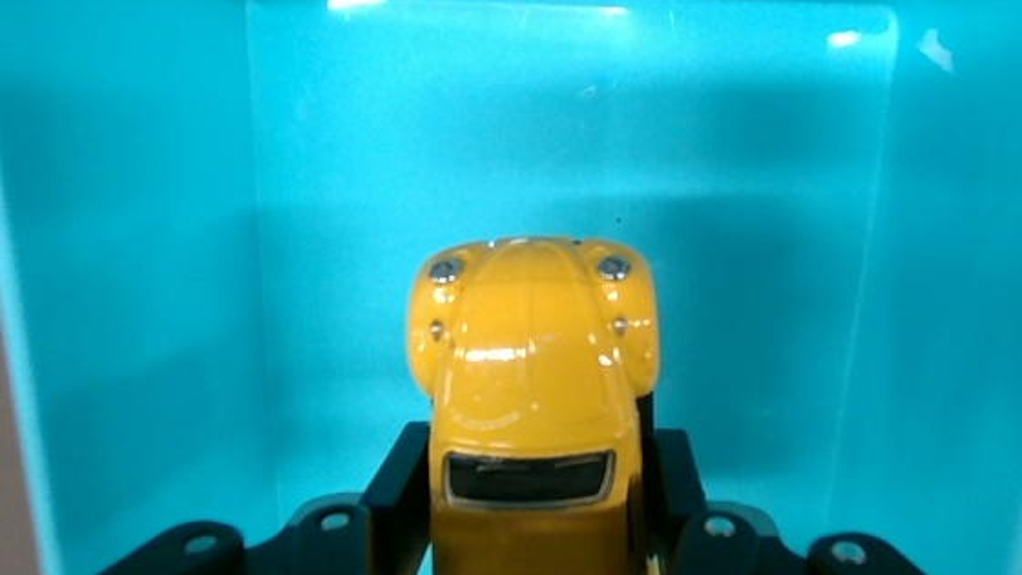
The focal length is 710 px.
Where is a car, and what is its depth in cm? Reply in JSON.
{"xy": [530, 344], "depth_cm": 12.5}
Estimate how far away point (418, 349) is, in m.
0.134
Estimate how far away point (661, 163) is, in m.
0.250
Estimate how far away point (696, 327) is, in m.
0.262
